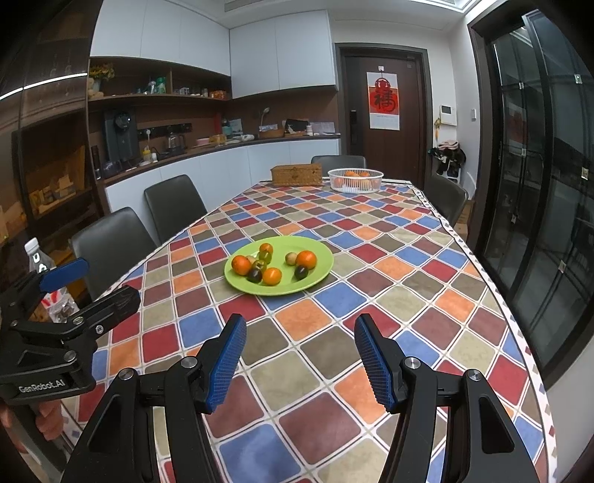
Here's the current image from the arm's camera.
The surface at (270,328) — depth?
32.6 centimetres
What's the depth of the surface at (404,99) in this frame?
183.5 centimetres
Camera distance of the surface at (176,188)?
114.1 centimetres
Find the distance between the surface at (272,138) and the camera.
199.1 centimetres
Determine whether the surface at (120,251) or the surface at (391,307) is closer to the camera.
the surface at (391,307)
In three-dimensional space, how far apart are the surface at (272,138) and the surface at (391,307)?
209.1 centimetres
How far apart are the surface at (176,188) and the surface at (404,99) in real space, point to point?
233.7 centimetres
